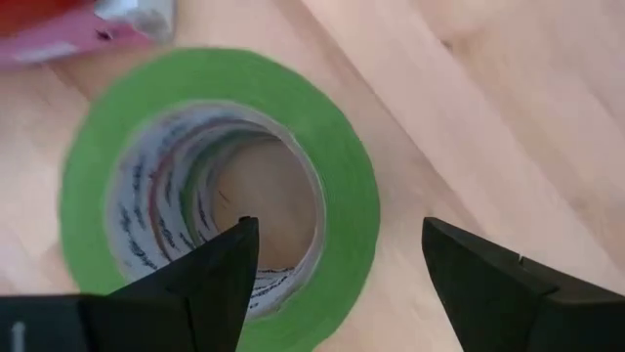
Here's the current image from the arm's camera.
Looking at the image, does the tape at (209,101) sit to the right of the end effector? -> No.
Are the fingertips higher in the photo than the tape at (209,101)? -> No.
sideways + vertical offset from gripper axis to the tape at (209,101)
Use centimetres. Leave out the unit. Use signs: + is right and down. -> (-4.6, -4.4)
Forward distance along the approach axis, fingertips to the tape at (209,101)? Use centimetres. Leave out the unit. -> 1.2
